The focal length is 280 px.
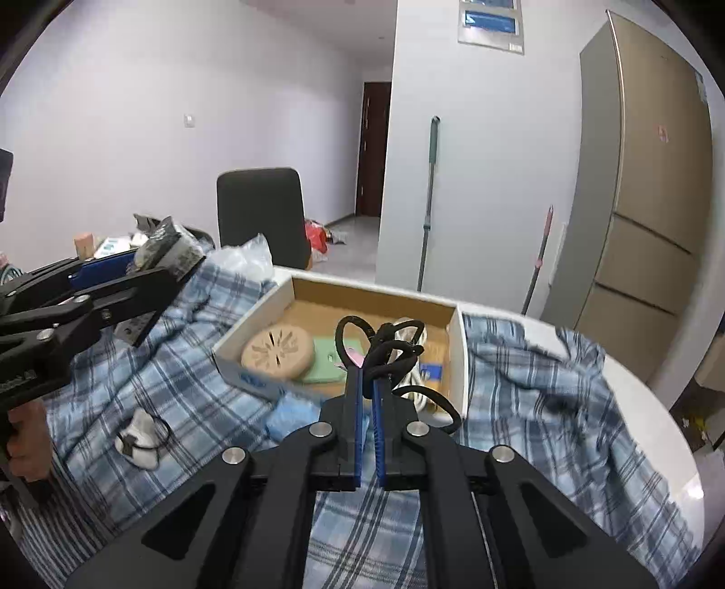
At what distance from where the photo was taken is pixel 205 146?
1492 millimetres

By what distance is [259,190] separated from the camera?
97.9 centimetres

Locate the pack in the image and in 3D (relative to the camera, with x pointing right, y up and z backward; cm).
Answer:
[170, 247], at (-8.9, 2.6, -10.7)

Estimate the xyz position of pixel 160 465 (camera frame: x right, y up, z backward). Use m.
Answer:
(-0.173, -0.140, -0.162)

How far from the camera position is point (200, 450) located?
0.189 metres

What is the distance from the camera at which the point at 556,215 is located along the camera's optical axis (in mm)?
1048

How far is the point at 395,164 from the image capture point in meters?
1.256

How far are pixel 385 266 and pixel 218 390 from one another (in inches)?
52.22

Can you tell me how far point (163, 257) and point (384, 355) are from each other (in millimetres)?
116

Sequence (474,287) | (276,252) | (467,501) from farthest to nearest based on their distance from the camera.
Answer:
(474,287) → (276,252) → (467,501)

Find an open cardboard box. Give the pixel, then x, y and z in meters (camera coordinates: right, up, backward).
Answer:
[254, 378], at (-0.097, -0.070, -0.234)

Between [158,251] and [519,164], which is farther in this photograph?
[519,164]

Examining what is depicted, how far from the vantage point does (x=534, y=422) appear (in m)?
0.232

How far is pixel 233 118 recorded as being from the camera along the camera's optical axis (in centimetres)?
159.8

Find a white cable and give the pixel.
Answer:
(418, 397)

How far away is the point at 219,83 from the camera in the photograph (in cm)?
132.0

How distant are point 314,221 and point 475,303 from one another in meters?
2.068

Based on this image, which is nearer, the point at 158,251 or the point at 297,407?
the point at 158,251

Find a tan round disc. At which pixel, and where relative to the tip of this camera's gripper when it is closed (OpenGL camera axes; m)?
(277, 352), offset (-0.087, -0.015, -0.147)

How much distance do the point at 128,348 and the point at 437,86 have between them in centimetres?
146.7

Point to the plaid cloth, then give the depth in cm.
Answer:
(544, 399), 25.1 cm

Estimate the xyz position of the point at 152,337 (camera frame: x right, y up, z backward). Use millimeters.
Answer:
(-270, -45, -284)

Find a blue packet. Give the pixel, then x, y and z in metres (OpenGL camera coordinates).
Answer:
[290,415], at (-0.056, -0.090, -0.204)
